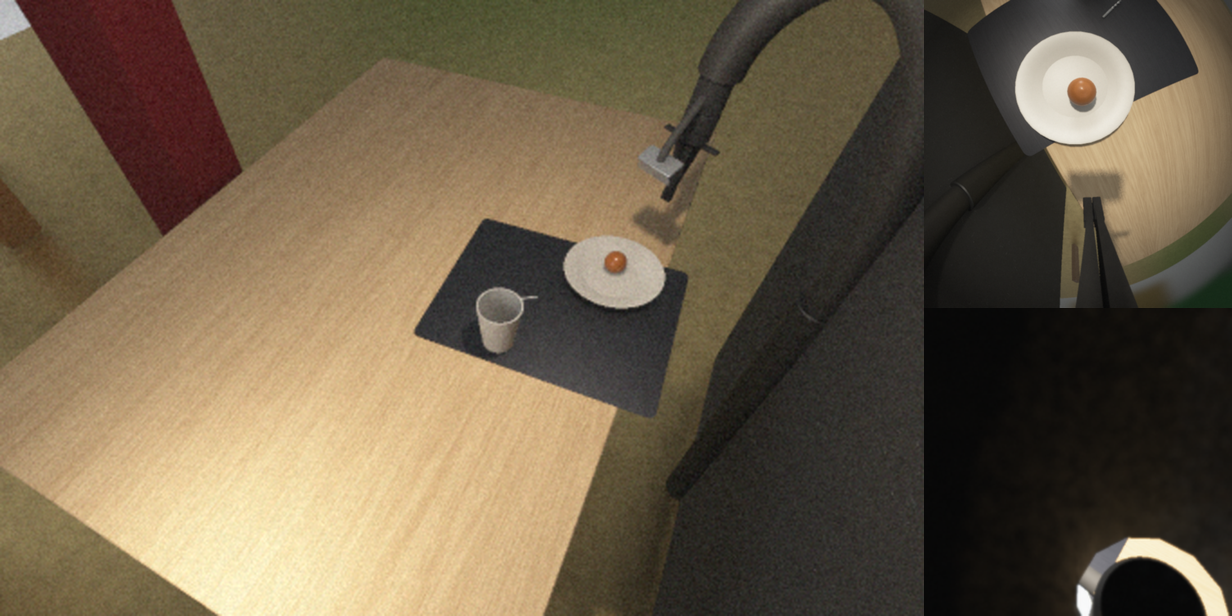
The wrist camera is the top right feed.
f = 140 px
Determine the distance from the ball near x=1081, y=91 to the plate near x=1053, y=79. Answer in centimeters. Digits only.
7
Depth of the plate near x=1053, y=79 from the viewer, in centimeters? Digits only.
20
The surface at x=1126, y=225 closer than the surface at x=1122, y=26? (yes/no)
No.
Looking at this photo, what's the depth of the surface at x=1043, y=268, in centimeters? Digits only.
39
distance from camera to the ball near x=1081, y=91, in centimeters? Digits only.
16
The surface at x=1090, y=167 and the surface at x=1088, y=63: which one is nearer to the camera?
surface at x=1088, y=63
